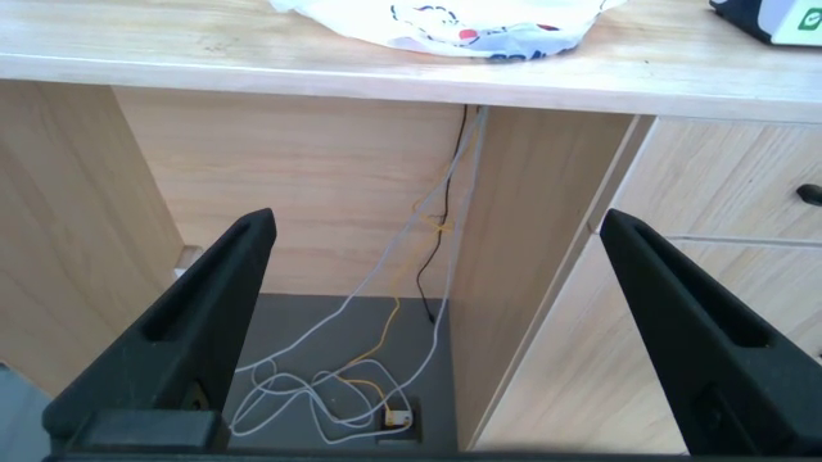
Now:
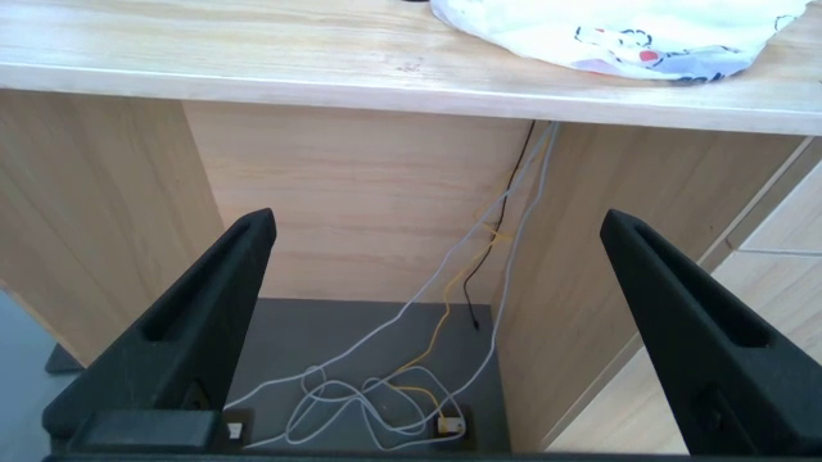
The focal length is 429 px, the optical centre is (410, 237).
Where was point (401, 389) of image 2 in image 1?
[350, 382]
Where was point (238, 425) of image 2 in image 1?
hidden
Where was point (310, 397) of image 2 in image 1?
[259, 389]
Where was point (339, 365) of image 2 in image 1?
[287, 357]
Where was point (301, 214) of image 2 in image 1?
[246, 208]
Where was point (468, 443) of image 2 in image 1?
[415, 435]
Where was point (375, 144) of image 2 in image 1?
[311, 136]
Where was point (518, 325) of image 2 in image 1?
[462, 317]
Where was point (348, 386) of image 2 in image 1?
[297, 379]
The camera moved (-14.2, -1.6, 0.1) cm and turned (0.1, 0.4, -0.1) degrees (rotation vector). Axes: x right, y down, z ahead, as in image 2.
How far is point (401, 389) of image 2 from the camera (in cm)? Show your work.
Match in image 1: (350, 382)
Lens distortion: small
With the camera's turn undone = (350, 382) rotated by (-0.1, -0.4, 0.1) degrees = (347, 383)
Parallax in x = 347 − 401 = -54 px
Pixels from centre = 347 − 410 = -63 px
Depth = (focal length × move right − pixels from centre × move ahead) / parallax = (429 × (-14.2) − (-63) × 0.1) / (-54) = (-6091.8 − (-6.3)) / (-54) = -6085.5 / (-54) = 112.7 cm
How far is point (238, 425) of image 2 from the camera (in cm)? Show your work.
Match in image 1: hidden, so can't triangulate
Depth ≈ 104.5 cm
